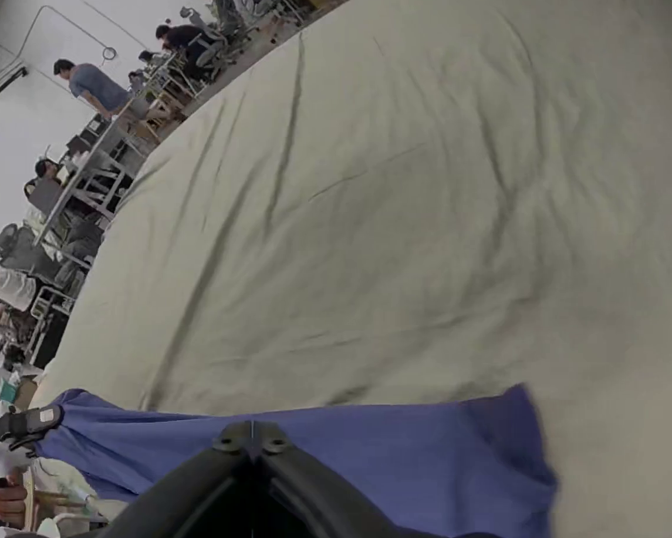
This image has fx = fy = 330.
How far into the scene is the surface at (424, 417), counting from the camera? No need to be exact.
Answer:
23 centimetres.
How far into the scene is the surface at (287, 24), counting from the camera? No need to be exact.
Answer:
339 centimetres.
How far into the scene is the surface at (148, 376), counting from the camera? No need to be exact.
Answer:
46 centimetres.
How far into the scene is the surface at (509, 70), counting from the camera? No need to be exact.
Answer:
37 centimetres.
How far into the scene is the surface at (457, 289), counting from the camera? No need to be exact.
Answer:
28 centimetres.
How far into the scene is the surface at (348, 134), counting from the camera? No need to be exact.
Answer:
49 centimetres.
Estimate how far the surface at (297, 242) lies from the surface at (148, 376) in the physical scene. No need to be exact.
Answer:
33 centimetres.
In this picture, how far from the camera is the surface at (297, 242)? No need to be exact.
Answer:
43 centimetres.
